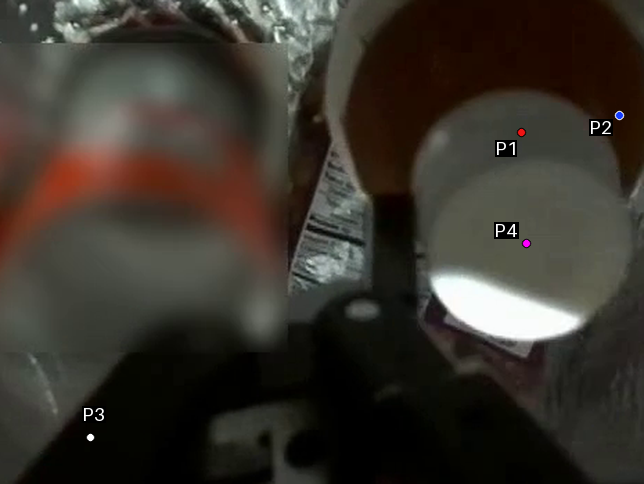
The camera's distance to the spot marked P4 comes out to 15.3 cm.
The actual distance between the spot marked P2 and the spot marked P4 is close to 3.7 cm.
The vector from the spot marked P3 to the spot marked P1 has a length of 8.2 cm.
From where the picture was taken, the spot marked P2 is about 17.3 cm away.
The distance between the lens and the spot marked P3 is 10.4 cm.
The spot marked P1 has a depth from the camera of 15.4 cm.
